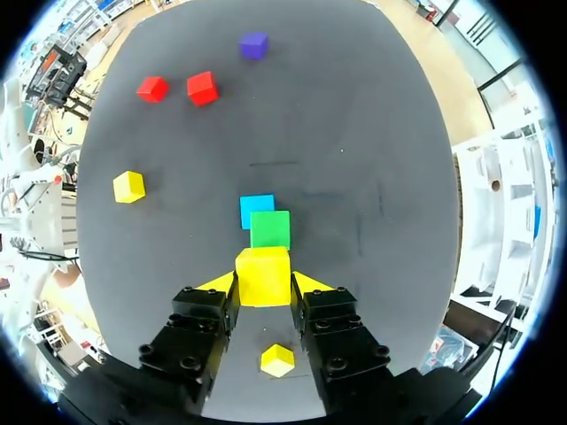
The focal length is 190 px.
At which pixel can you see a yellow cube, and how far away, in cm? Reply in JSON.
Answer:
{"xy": [262, 269], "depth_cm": 9.6}

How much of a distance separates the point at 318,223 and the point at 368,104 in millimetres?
173

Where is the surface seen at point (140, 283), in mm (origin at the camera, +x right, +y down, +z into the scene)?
(-182, 108, 197)

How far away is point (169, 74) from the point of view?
207 mm

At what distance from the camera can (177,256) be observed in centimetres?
19.7

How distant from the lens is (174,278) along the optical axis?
0.197 metres

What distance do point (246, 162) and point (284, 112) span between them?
0.246 ft

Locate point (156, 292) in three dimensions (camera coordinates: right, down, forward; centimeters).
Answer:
(-15.3, 11.6, 19.7)

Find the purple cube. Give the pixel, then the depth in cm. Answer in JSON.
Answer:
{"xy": [253, 45], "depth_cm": 17.7}

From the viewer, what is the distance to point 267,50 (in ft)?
0.667

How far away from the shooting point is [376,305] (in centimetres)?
19.1

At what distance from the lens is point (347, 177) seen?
19.7 cm

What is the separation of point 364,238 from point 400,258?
2.64 inches

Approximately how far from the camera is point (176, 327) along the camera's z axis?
57mm

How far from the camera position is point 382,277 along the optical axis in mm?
192

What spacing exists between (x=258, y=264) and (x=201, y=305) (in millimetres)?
39
